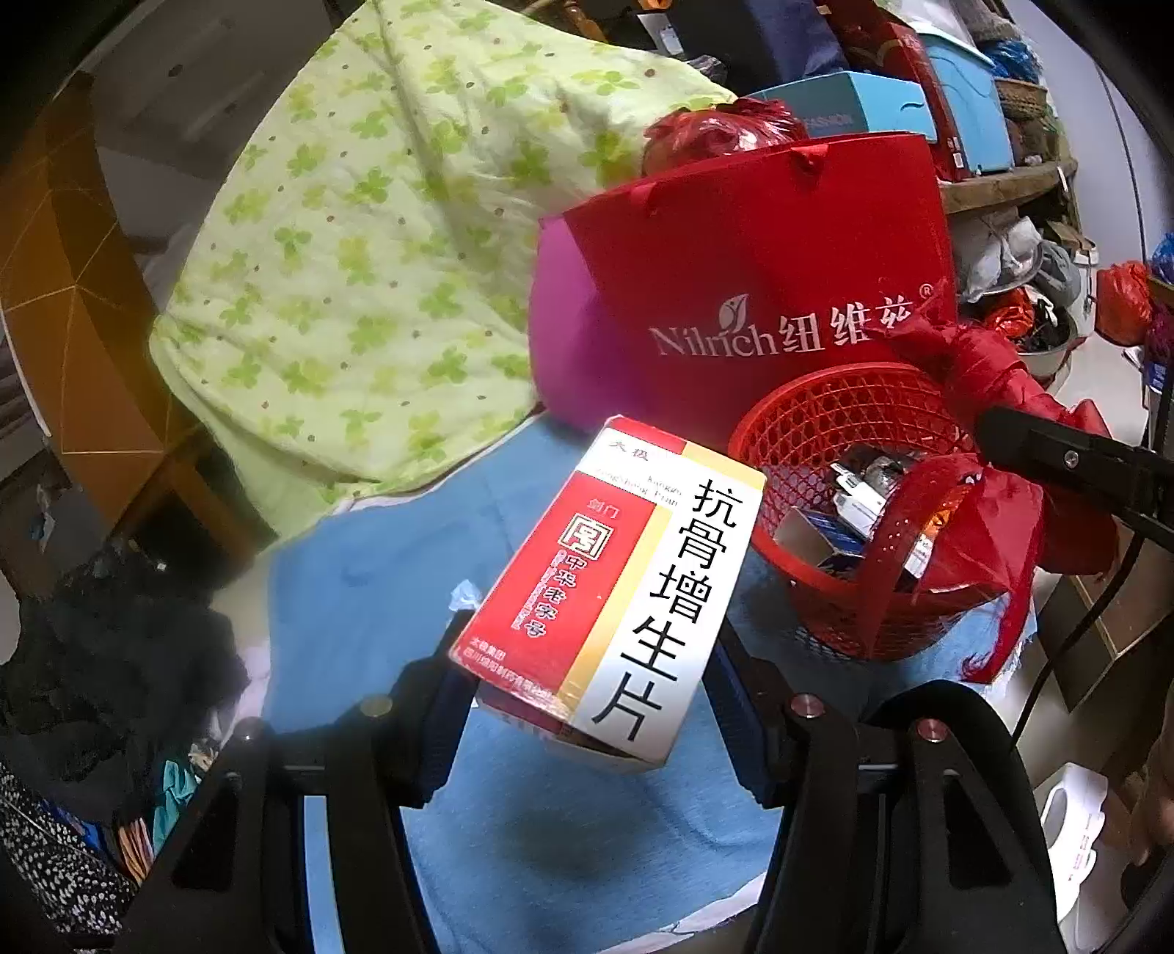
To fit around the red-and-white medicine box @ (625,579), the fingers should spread 4.7 cm.
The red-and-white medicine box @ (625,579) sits 9.5 cm from the camera.
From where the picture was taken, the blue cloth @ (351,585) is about 70.3 cm away.
